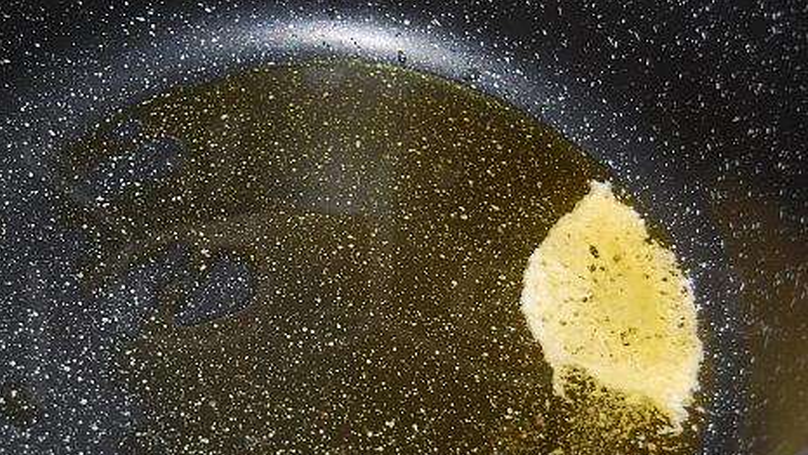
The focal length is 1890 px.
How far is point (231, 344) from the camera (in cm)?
38.0
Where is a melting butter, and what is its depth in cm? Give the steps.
Location: (614, 306)
Edge pixels: (563, 216), (680, 426)
Size in the image = sqrt((680 - 563)^2 + (426 - 216)^2) = 240 px
Real size: about 5.0 cm
Distance from the camera = focal length * real size / size in the image = 1890 * 5.0 / 240 = 39.4 cm
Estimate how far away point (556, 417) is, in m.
0.37
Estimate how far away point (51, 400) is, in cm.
37.2
